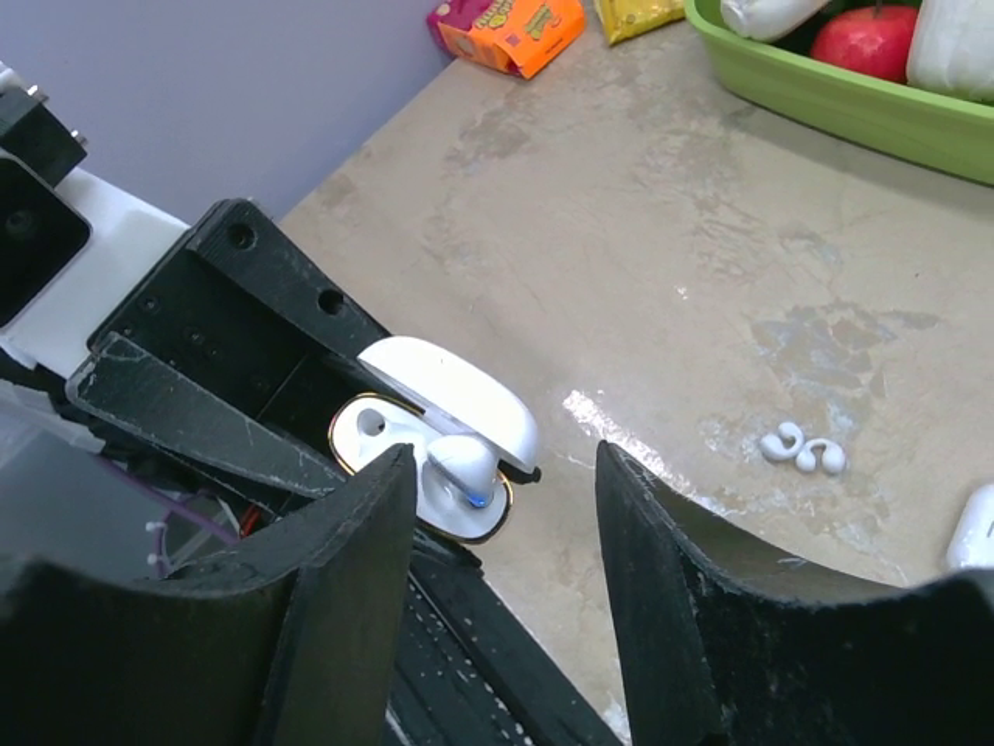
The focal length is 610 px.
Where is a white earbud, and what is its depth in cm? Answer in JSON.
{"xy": [781, 443], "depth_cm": 38.9}
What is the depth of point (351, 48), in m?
0.668
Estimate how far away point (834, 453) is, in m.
0.374
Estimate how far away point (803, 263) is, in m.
0.451
